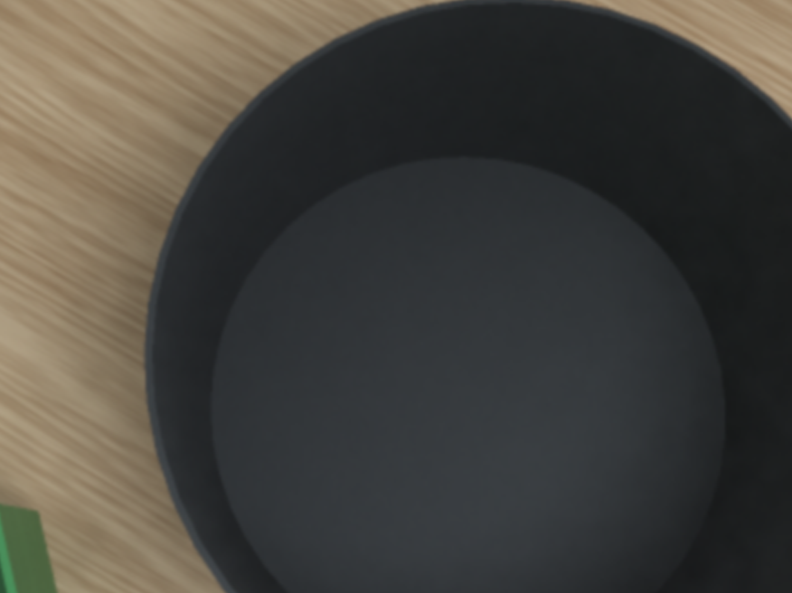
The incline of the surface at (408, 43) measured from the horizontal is 89 degrees.
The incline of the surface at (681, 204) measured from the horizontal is 84 degrees.
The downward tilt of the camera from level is 76 degrees.
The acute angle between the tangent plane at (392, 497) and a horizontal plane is 0 degrees.
